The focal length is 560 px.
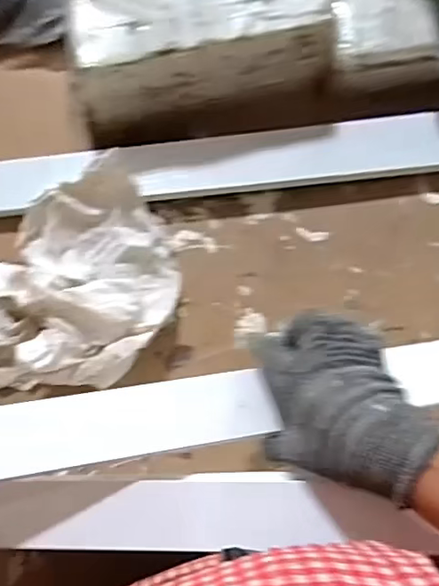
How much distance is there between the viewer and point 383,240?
0.600 metres

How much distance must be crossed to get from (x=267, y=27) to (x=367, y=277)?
23.8 cm

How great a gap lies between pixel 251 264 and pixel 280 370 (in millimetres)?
210

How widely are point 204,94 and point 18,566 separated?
49.5cm

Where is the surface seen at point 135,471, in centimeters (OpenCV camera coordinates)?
(-8.1, 17.6, 52.5)

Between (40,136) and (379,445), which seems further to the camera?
(40,136)

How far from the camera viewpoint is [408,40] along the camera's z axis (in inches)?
23.24

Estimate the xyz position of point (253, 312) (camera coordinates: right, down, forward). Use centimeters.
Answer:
(3.2, 2.4, 57.4)

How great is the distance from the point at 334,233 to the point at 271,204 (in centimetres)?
6.8

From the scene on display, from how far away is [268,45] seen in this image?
0.564 meters

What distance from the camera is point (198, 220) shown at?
23.76 inches

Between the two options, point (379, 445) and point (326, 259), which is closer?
point (379, 445)

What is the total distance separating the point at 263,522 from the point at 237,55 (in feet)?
1.337

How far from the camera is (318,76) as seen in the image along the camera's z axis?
1.967ft

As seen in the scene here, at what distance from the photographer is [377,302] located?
586 mm

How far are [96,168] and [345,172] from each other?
24.3 centimetres

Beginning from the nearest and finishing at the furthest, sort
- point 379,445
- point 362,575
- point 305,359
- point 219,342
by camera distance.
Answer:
point 362,575
point 379,445
point 305,359
point 219,342

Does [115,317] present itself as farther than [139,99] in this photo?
No

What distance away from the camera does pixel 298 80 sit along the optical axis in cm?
59.9

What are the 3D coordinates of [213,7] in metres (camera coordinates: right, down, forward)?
(-0.010, -0.231, 0.540)

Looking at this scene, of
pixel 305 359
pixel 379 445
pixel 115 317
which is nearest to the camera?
pixel 379 445

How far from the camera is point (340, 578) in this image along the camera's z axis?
0.219 meters

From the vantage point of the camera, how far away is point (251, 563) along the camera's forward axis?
238 millimetres
